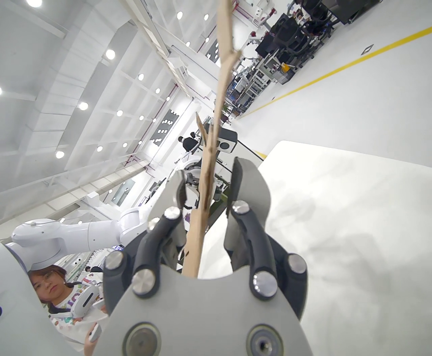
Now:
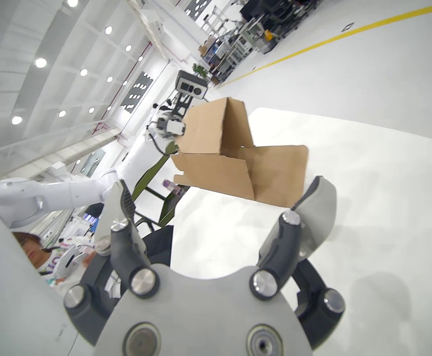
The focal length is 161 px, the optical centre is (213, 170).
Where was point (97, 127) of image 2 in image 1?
[129, 159]
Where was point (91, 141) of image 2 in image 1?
[123, 172]
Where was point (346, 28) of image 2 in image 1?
[365, 50]
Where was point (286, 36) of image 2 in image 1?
[303, 66]
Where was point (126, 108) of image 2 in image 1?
[155, 141]
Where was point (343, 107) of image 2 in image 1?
[374, 130]
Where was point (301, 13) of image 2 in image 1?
[316, 43]
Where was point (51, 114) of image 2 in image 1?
[89, 149]
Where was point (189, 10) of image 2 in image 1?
[209, 55]
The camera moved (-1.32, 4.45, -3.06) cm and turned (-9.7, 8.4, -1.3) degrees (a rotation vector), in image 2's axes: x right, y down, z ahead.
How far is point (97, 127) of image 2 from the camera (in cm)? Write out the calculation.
Same point in image 1: (129, 159)
Lens distortion: small
Without the rotation = (129, 159) rotated by (9.7, -8.4, 1.3) degrees = (94, 126)
Disparity in x = 94 - 97 = -3 px, too small to triangulate
Depth by eye: about 612.3 cm
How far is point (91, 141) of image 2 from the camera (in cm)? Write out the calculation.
Same point in image 1: (123, 172)
Lens distortion: too large to triangulate
Depth by eye: about 573.8 cm
